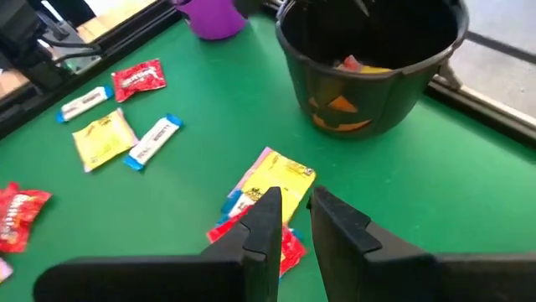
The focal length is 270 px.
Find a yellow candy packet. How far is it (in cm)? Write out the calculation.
Location: (106, 137)
Edge pixels: (79, 153), (129, 125)
Span in the image = √((129 − 79)² + (153 − 125)²) = 57 px
Actual span ≈ 8.1 cm
Distance = focal length × actual span / span in the image = 270 × 8.1 / 57 = 38.4 cm
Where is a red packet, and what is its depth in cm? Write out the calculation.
Location: (142, 78)
Edge pixels: (115, 88), (162, 72)
Span in the image = √((162 − 115)² + (88 − 72)²) = 50 px
Actual span ≈ 8.3 cm
Distance = focal length × actual span / span in the image = 270 × 8.3 / 50 = 44.8 cm
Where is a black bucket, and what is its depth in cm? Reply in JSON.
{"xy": [404, 39], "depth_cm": 33.6}
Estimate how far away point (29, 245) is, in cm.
34.3
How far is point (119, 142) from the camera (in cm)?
39.3
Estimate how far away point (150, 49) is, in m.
0.51
